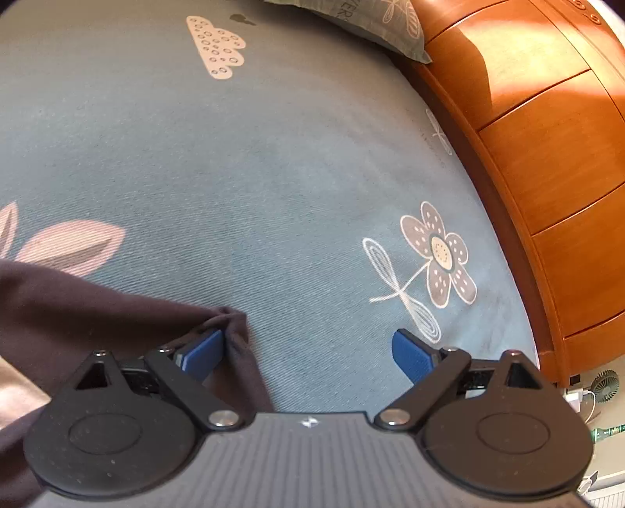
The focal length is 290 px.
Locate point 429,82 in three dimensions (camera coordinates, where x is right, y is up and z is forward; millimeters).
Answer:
(280, 424, 542)

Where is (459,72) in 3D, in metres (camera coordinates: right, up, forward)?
(0.346, 0.442, 0.498)

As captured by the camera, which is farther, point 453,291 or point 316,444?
point 453,291

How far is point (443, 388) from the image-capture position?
6.9cm

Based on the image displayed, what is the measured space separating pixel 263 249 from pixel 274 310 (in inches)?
1.59

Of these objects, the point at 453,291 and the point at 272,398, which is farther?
the point at 453,291

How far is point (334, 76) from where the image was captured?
34.8cm

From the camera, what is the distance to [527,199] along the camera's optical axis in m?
0.483

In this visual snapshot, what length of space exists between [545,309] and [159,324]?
691 millimetres

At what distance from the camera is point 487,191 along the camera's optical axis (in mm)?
533

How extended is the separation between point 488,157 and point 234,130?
544mm

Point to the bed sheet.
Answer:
[273, 176]

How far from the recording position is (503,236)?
0.531m

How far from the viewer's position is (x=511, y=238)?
51.8 centimetres

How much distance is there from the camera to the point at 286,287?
189 millimetres

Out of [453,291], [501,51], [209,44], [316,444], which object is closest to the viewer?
[316,444]

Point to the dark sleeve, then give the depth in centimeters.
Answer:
(116, 320), 11.4 centimeters

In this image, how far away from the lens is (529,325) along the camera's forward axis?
0.509m

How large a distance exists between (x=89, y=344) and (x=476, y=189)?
68.0 centimetres
